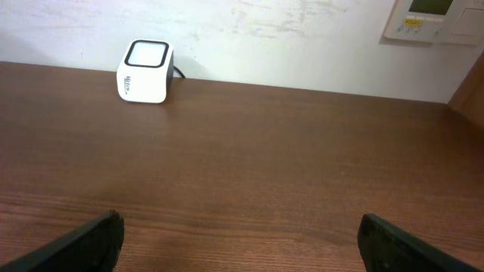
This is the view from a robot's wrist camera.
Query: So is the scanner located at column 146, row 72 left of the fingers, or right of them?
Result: left
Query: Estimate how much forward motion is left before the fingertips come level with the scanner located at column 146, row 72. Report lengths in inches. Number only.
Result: 15.2
